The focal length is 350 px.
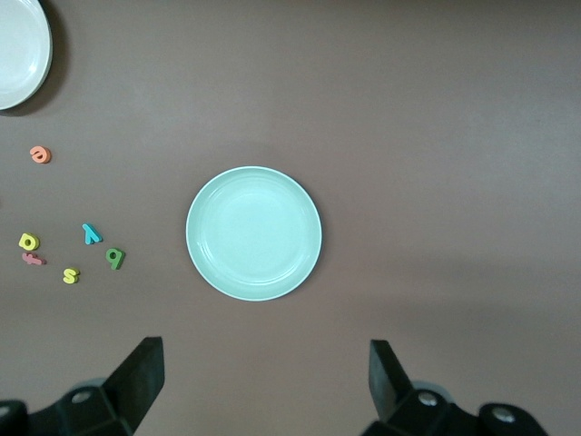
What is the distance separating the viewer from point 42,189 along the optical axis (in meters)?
0.553

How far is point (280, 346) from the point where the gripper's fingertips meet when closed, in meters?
0.420

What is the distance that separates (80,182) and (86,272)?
14.5cm

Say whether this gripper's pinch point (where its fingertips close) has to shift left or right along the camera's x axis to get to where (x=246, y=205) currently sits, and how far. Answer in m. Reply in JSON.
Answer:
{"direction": "left", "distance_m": 0.058}

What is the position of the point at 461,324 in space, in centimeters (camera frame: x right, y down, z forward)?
(25.7, 16.1, 53.2)

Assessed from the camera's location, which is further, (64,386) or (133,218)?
(64,386)

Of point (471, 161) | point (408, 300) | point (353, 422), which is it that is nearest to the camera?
point (471, 161)

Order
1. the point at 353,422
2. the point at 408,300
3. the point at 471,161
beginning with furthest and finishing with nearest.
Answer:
the point at 353,422 > the point at 408,300 > the point at 471,161

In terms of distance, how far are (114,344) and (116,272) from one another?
124mm

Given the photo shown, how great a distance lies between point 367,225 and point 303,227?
0.095m

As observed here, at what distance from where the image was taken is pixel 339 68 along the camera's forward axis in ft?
1.628

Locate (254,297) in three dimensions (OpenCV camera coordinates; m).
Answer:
(-0.058, 0.118, 0.532)

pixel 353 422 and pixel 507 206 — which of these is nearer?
pixel 507 206

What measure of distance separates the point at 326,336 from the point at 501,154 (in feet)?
1.222

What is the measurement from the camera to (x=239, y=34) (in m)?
0.500

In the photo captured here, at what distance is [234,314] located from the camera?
0.557m

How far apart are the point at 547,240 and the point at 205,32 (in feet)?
1.905

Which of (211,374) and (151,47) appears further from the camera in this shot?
(211,374)

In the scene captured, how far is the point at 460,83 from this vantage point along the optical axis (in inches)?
19.18

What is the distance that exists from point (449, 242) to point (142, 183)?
47.2 cm

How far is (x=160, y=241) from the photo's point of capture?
55.0 cm

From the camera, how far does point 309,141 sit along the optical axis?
20.18 inches

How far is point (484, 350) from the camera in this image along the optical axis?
1.755ft

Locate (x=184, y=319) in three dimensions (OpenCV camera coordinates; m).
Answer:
(-0.174, 0.161, 0.565)

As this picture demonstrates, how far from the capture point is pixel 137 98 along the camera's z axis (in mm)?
523

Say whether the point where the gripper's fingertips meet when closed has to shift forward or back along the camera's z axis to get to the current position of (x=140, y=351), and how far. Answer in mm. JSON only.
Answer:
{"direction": "back", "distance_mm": 31}

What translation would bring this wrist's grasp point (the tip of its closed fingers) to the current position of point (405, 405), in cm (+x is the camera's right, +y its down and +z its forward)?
(4.4, -0.5, -6.1)
